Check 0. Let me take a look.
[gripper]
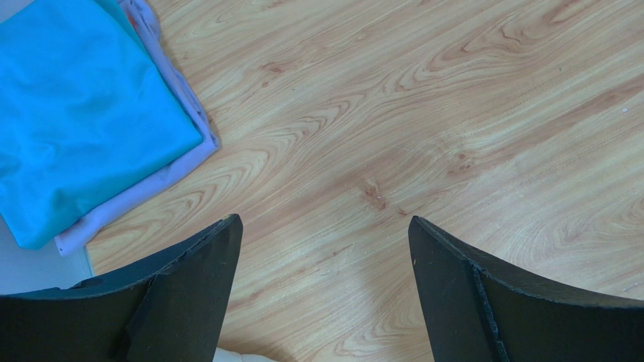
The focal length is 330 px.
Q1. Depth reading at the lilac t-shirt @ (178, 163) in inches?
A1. Approximately 13.7 inches.

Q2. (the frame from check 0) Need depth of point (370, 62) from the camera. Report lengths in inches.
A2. Roughly 13.5 inches from the viewpoint.

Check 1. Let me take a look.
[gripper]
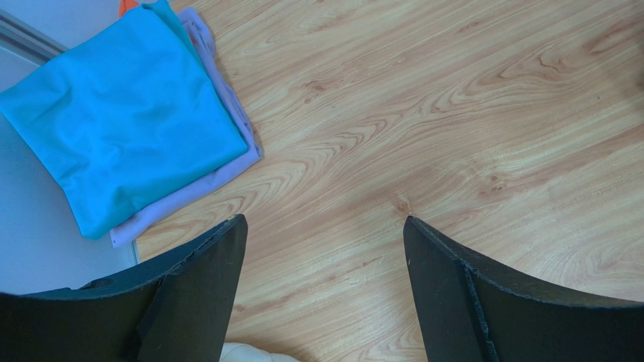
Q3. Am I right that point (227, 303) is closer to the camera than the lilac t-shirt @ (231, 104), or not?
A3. yes

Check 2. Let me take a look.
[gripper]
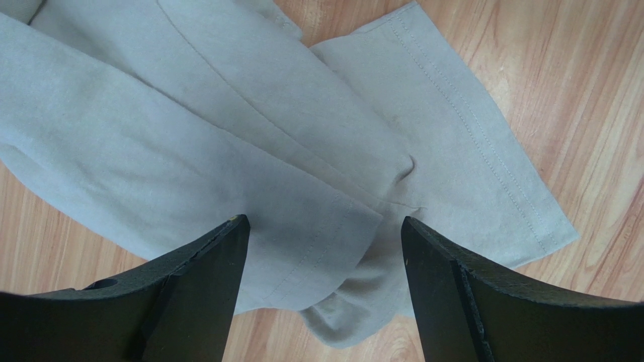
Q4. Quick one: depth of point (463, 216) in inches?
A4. Approximately 8.4 inches.

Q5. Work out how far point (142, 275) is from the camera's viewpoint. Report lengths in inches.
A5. 3.1 inches, roughly.

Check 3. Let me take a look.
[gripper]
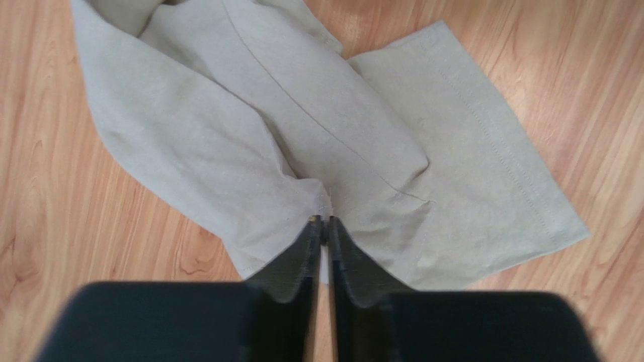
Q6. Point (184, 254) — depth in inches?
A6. Estimated at 11.5 inches.

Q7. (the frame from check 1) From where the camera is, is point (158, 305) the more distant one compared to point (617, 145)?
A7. no

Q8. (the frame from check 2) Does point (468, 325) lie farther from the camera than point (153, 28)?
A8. no

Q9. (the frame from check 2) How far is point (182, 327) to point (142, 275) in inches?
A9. Roughly 0.6 inches in a straight line.

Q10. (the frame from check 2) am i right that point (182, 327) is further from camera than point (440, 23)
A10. no

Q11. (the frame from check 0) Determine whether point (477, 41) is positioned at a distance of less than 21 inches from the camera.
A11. yes

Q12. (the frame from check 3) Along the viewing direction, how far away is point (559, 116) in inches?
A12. That's 8.6 inches.

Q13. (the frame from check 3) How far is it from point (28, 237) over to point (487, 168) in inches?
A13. My estimate is 17.2 inches.

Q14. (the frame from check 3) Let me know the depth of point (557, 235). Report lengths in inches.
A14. It's about 8.8 inches away.

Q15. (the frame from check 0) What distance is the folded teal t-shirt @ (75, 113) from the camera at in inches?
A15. Roughly 12.5 inches.

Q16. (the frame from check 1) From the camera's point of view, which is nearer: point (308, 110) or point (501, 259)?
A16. Point (501, 259) is nearer.

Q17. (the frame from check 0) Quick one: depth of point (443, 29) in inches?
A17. 13.1 inches, roughly.

